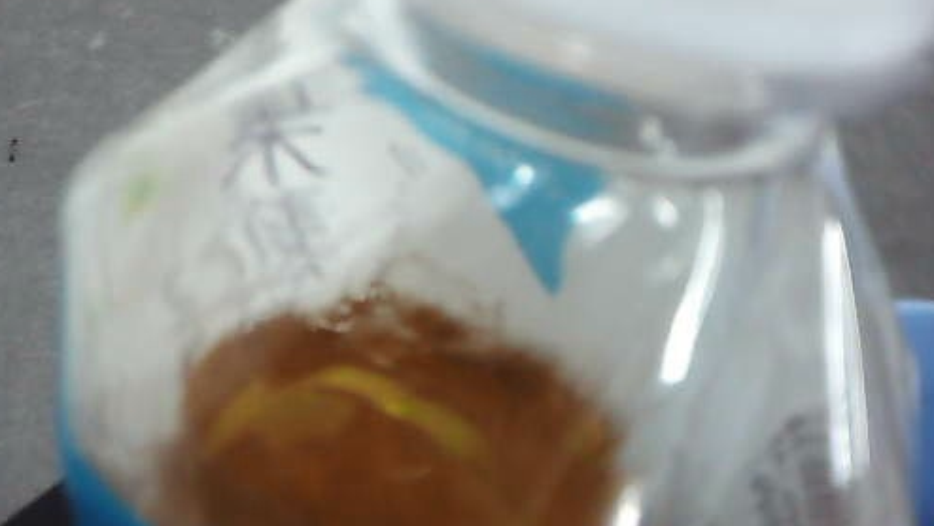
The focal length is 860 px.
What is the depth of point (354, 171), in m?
0.25
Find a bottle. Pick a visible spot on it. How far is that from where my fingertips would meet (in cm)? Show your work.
Where the fingertips would meet: pixel (361, 435), depth: about 12.3 cm
Bottle: pixel (556, 330), depth: about 24.6 cm
Ahead = object depth - fingertip depth = 24.6 - 12.3 = 12.3 cm
Right of the fingertips: about 5.7 cm
Down from the fingertips: about -0.1 cm
Distance = sqrt(ahead^2 + right^2 + down^2) = sqrt(12.3^2 + 5.7^2 + (-0.1)^2) = 13.6 cm
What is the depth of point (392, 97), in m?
0.28
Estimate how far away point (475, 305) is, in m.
0.27
